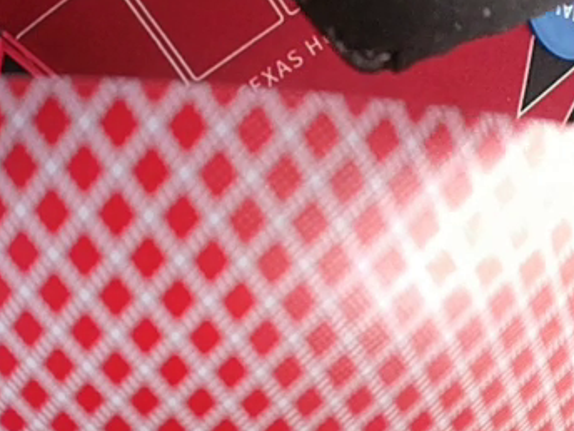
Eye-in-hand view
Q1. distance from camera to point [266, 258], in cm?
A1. 3.8

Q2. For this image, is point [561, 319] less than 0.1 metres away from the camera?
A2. Yes.

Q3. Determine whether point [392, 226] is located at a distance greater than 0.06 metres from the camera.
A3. No.

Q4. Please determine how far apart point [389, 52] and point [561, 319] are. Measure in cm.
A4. 3.2

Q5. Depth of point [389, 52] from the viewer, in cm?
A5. 5.8

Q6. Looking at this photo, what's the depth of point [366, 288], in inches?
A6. 1.6

